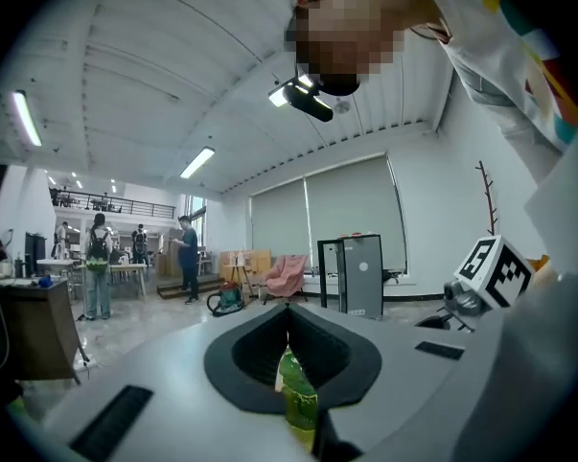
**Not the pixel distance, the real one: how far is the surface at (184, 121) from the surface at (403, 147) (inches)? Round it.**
142 inches.

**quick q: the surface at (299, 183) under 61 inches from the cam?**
No.

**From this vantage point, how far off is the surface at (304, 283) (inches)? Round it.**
112 inches.

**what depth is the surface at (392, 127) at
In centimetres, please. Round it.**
195 centimetres.

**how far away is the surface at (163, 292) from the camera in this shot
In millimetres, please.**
2482 millimetres.

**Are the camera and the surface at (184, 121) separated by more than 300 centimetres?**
No.

